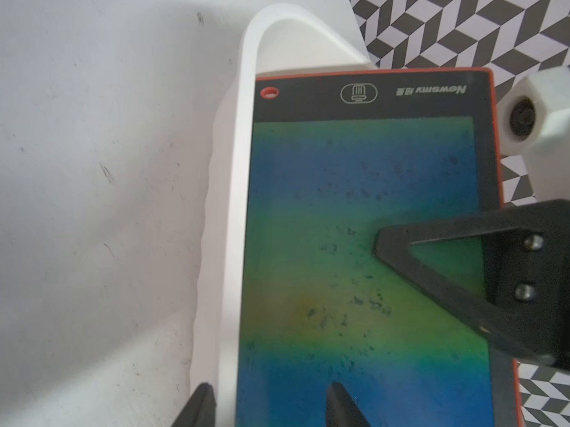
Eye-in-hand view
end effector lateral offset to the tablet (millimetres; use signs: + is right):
+65
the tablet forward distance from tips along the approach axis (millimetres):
93
